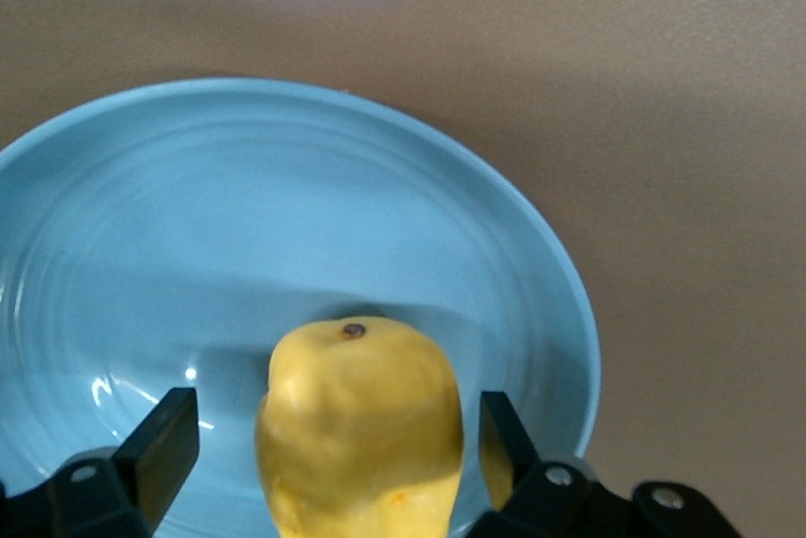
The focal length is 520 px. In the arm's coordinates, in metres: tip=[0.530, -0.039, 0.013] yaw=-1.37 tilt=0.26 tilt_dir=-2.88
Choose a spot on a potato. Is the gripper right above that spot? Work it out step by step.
Potato: at (361, 425)
Spot straight below the gripper: (342, 406)
Offset right in the picture ≈ 0.007 m
Offset up in the picture ≈ 0.022 m (measured in the arm's xy plane; from this camera angle, the point appears below the landing spot)
Picture right, in the arm's axes = (cos(yaw), sin(yaw)) = (cos(-1.37), sin(-1.37)) = (0.199, -0.980)
Picture up, in the arm's axes = (-sin(yaw), cos(yaw)) = (0.980, 0.199)
Move = offset right * picture right + offset up * picture up = 0.007 * (0.199, -0.980) + 0.022 * (0.980, 0.199) = (0.023, -0.002) m
New position = tip + move = (0.530, -0.039) + (0.023, -0.002) = (0.553, -0.041) m
Distance to move = sqrt(0.023^2 + (-0.002)^2) = 0.023 m
Lined up (within 0.02 m)? 0.023 >= 0.02, so no
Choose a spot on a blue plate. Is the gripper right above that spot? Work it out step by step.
Blue plate: at (212, 215)
Spot straight below the gripper: (342, 406)
Offset right in the picture ≈ -0.035 m
Offset up in the picture ≈ 0.061 m
Picture right, in the arm's axes = (cos(yaw), sin(yaw)) = (cos(-1.37), sin(-1.37)) = (0.199, -0.980)
Picture up, in the arm's axes = (-sin(yaw), cos(yaw)) = (0.980, 0.199)
Move = offset right * picture right + offset up * picture up = -0.035 * (0.199, -0.980) + 0.061 * (0.980, 0.199) = (0.053, 0.046) m
New position = tip + move = (0.530, -0.039) + (0.053, 0.046) = (0.583, 0.007) m
Distance to move = sqrt(0.053^2 + 0.046^2) = 0.070 m
Lined up (within 0.02 m)? 0.070 >= 0.02, so no
